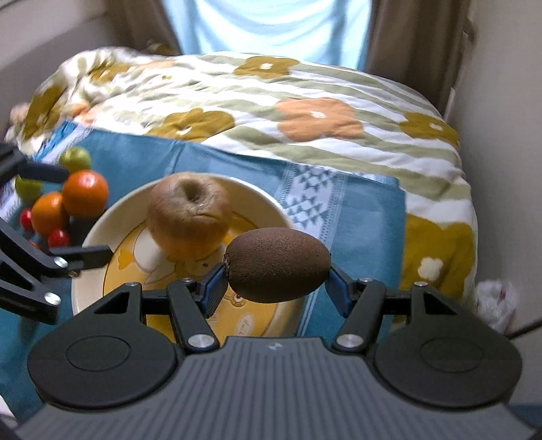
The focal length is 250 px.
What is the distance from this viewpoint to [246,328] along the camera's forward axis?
0.572ft

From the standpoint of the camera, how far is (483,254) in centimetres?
59.3

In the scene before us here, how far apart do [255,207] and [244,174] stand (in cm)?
7.8

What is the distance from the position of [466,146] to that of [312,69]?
0.733 m

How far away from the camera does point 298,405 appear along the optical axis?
3.7 cm

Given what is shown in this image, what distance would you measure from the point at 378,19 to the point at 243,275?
1.321 meters

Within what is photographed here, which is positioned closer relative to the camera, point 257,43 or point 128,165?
point 128,165

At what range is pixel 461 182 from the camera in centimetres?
51.9

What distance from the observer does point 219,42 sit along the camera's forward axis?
1331 millimetres

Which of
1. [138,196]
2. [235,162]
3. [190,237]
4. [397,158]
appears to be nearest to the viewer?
[190,237]

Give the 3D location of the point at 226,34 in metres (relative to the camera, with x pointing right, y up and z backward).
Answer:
(-0.294, 1.086, -1.280)

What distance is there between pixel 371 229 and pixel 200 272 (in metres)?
0.165

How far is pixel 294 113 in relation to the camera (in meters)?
0.731

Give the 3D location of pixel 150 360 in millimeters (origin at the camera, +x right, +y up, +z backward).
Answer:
(-28, -35, -45)

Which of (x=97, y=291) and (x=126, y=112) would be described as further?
(x=126, y=112)

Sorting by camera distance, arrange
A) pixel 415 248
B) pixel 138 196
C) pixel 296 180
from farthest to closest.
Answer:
pixel 415 248 → pixel 296 180 → pixel 138 196

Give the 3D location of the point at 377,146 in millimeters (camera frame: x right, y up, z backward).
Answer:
(288, 174, -646)

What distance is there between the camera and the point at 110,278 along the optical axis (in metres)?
0.192

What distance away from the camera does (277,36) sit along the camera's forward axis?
4.029 feet

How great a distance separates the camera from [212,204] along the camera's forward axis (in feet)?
0.605

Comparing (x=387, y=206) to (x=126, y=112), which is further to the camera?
(x=126, y=112)

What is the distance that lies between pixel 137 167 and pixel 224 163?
123 mm

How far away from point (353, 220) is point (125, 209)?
0.226 metres
